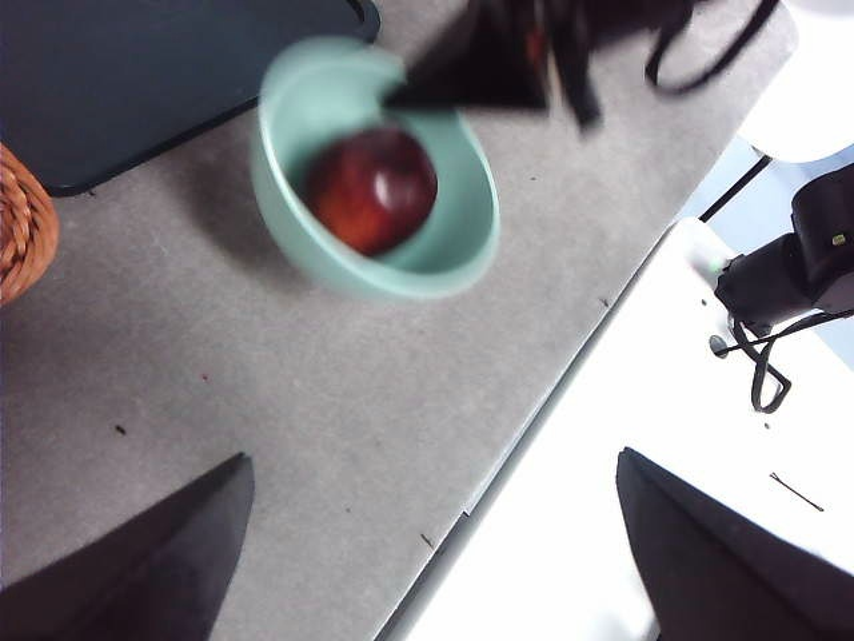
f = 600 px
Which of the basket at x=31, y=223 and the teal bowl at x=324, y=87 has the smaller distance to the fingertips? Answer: The basket
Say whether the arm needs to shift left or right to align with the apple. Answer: Left
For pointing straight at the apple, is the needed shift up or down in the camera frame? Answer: Up
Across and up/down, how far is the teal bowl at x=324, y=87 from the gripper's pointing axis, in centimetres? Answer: Left 5.6 centimetres, then up 7.4 centimetres
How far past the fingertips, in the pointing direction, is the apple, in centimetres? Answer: ~18.8 centimetres
